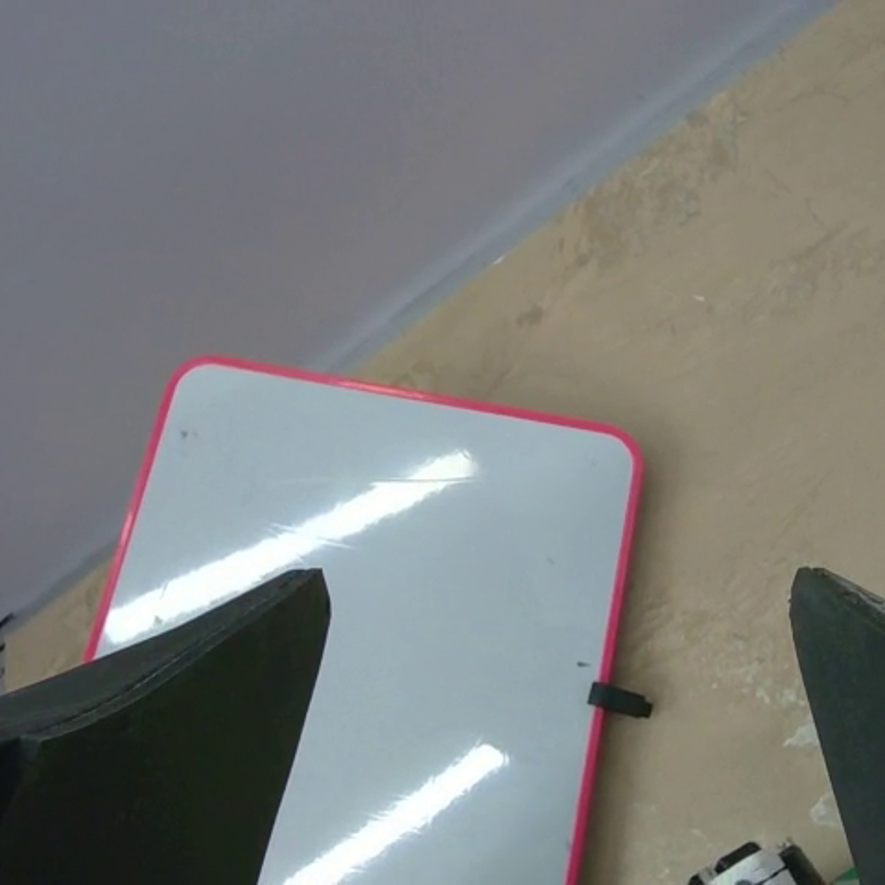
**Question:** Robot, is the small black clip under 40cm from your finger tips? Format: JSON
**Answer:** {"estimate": true}

